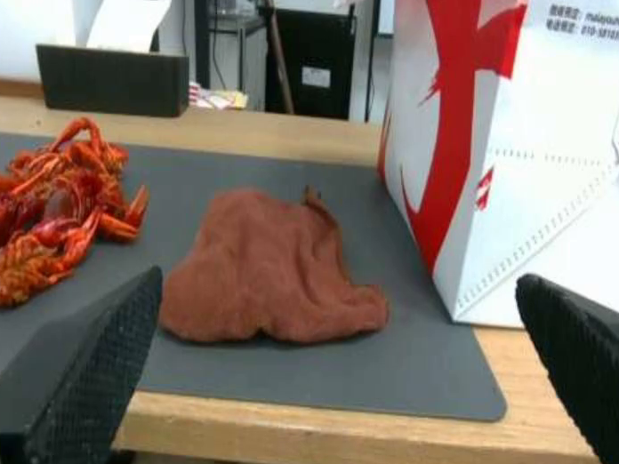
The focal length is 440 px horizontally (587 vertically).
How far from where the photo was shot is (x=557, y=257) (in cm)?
31.6

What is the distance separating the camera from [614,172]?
30.2 cm

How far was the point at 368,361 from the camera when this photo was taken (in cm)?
28.4

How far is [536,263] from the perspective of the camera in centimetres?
31.6

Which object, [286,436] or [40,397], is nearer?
[40,397]

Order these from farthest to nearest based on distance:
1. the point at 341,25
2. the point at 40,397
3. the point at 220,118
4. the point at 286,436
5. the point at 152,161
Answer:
the point at 341,25
the point at 220,118
the point at 152,161
the point at 286,436
the point at 40,397

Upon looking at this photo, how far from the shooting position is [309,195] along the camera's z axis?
0.470 m

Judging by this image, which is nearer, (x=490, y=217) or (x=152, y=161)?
(x=490, y=217)

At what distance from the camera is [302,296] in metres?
0.300

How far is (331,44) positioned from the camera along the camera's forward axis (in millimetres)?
2810

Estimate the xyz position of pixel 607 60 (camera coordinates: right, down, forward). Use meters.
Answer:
(0.188, -0.081, 0.280)

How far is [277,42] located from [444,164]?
2523 mm

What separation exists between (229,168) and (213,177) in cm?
4.2

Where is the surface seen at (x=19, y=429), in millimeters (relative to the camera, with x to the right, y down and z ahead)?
(-45, 23, 64)

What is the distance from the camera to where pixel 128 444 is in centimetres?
23.8

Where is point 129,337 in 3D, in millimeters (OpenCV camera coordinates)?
(-41, 18, 97)

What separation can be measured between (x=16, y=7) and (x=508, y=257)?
0.897 m

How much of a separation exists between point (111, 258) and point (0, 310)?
0.287 feet

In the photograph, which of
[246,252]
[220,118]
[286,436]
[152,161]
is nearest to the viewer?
[286,436]

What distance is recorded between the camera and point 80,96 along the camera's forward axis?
757mm

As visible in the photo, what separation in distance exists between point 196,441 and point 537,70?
0.877ft

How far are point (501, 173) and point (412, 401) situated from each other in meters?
0.130

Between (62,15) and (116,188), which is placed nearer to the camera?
(116,188)
